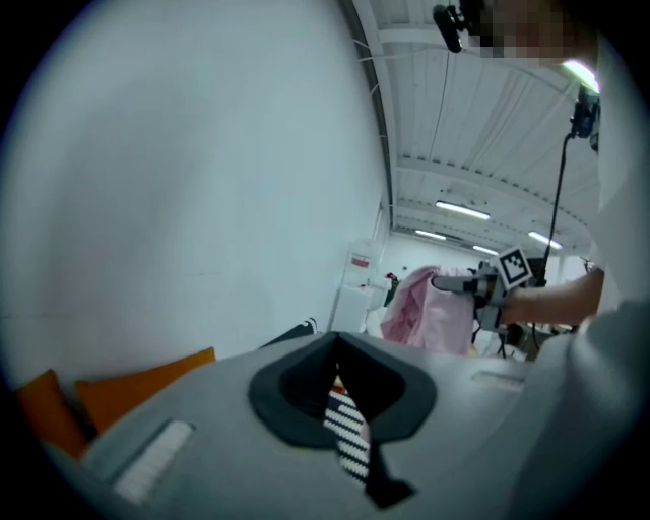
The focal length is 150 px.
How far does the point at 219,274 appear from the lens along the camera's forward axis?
1.405 feet

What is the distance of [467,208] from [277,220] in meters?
3.585

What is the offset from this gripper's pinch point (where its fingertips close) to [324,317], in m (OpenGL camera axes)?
(-0.057, -0.501, -1.285)

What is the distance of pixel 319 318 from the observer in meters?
1.288

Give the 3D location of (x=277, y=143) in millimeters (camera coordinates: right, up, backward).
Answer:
(-196, 436, -483)

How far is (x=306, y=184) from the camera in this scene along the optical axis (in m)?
0.708

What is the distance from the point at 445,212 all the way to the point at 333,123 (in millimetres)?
4119

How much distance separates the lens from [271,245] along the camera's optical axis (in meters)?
0.614

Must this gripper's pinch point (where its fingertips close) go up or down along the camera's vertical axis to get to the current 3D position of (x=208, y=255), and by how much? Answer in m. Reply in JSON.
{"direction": "up", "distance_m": 0.064}

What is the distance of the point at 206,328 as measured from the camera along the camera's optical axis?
0.401 m

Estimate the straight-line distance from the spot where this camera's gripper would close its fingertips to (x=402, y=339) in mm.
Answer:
315

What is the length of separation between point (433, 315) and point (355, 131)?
4.706 ft

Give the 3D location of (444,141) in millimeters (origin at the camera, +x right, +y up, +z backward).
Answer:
(1584, 1626, -1509)

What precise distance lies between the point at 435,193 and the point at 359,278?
314.3cm

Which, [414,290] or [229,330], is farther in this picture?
[229,330]

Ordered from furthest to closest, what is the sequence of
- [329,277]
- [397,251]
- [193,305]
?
[397,251], [329,277], [193,305]

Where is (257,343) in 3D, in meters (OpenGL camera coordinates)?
(-0.346, -0.408, -0.641)

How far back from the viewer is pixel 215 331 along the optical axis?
434 mm

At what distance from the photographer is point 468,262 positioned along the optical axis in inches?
200.30

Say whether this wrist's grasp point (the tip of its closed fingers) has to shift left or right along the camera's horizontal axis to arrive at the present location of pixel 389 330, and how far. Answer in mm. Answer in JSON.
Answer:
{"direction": "right", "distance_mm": 142}

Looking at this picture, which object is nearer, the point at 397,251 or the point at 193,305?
the point at 193,305

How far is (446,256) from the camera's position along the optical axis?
17.959 feet

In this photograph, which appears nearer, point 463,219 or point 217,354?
point 217,354

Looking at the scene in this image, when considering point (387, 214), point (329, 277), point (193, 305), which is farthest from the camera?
point (387, 214)

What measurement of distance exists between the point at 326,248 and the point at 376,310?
5.194ft

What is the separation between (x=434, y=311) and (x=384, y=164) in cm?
286.4

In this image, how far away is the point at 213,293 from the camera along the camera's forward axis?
417mm
